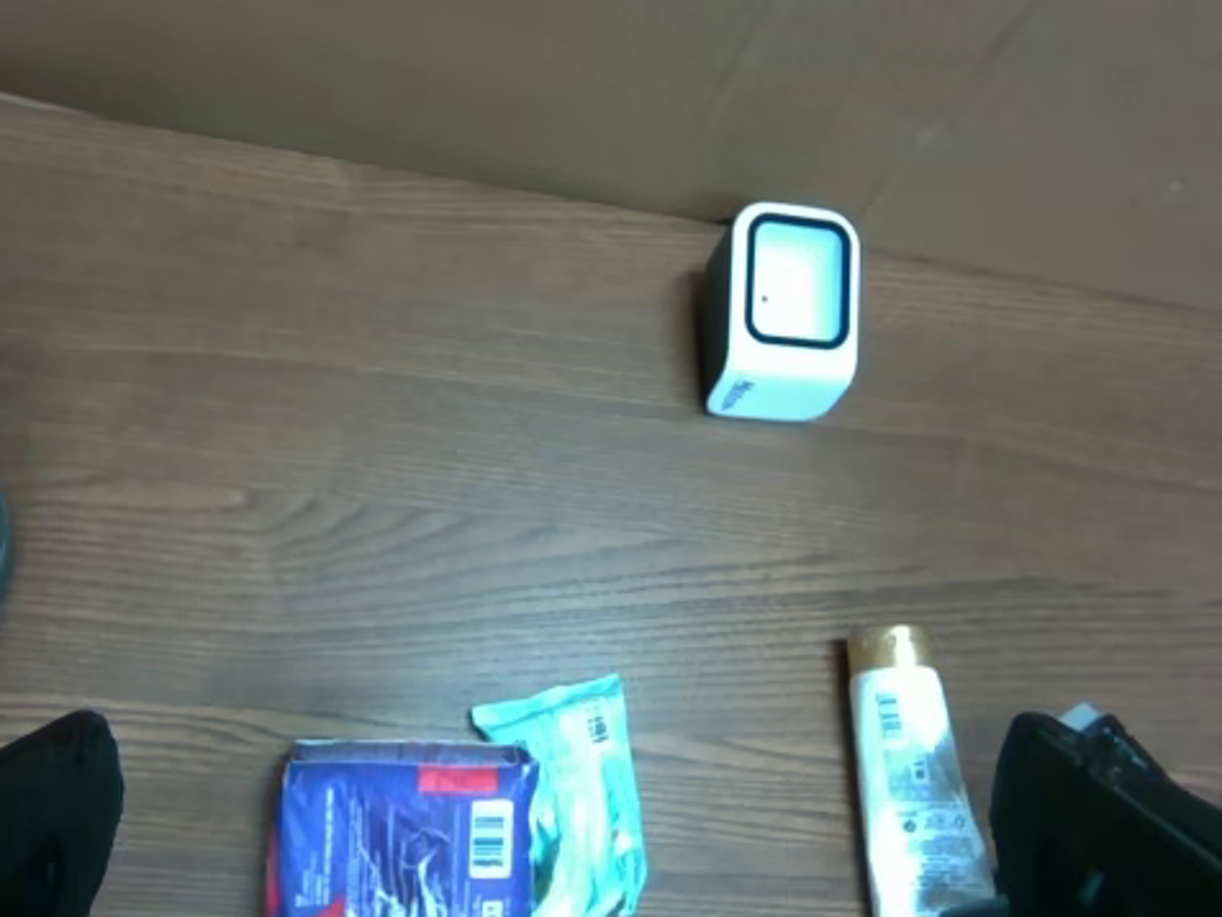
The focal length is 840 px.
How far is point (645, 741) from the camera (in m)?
0.482
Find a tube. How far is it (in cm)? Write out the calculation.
Pixel: (925, 843)
Edges: (860, 781), (959, 769)
Apparent span = sqrt((959 - 860)**2 + (781 - 769)**2) = 100 px
Real span ~ 5.6 cm
Depth = focal length * real span / apparent span = 840 * 5.6 / 100 = 47.0 cm
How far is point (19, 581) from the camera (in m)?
0.445
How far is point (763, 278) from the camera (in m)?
0.527
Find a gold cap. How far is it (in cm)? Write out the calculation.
Pixel: (889, 646)
Edges: (847, 652), (924, 643)
Apparent span = sqrt((924 - 847)**2 + (652 - 643)**2) = 78 px
Real span ~ 4.5 cm
Depth = focal length * real span / apparent span = 840 * 4.5 / 78 = 48.5 cm
